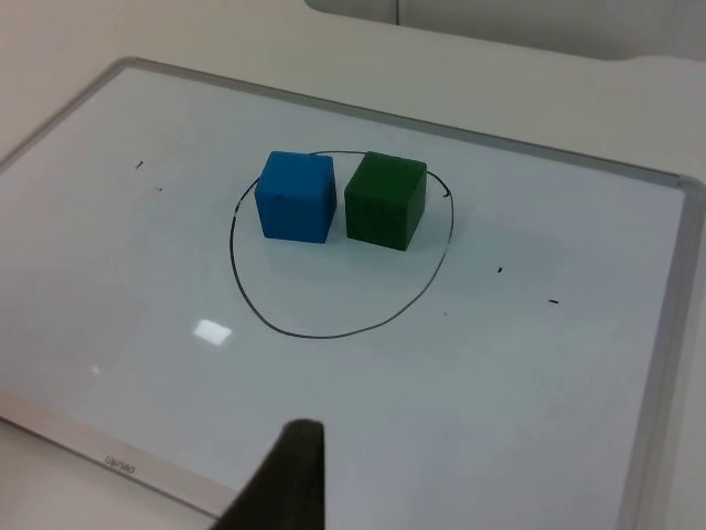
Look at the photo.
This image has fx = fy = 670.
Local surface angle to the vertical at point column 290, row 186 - 86°
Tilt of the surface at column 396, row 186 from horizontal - 1°
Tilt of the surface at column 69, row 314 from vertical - 89°
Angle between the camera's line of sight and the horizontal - 47°
